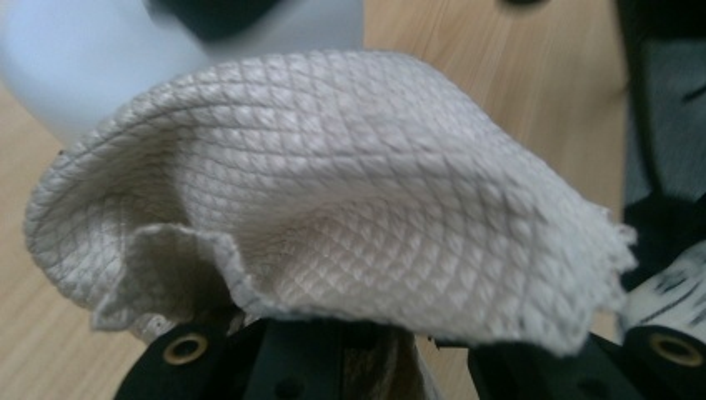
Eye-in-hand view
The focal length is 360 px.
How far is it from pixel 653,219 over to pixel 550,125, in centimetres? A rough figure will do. Around 10cm, point to point.
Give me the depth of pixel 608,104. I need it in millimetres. That's 242mm.
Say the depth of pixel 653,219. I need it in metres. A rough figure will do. 0.24m, roughly.
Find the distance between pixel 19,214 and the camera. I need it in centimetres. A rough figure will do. Its depth is about 18cm.
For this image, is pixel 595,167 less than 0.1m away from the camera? no
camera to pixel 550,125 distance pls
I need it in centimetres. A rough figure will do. It's roughly 23cm from the lens.
